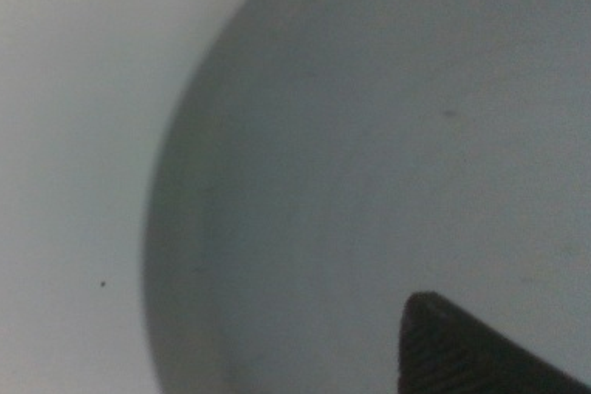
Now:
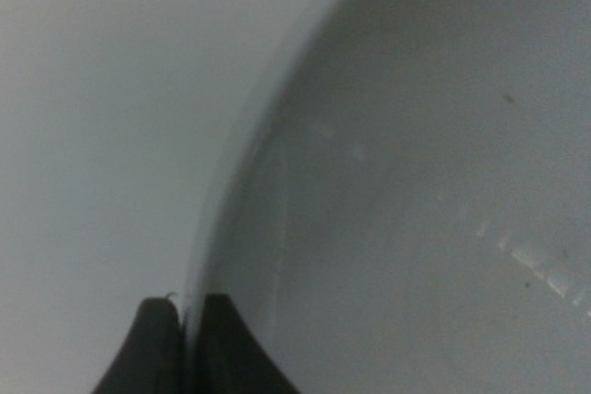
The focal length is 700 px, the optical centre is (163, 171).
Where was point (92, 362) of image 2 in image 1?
out of view
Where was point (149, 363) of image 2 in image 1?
on the gripper
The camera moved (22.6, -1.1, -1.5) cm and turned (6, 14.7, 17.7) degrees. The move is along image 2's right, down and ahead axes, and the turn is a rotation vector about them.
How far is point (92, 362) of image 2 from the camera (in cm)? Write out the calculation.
Same point in image 1: out of view, so can't triangulate
Depth ≈ 23.8 cm
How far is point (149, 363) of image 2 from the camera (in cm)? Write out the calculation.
Same point in image 1: it moves with the camera, so can't triangulate
Depth ≈ 9.2 cm
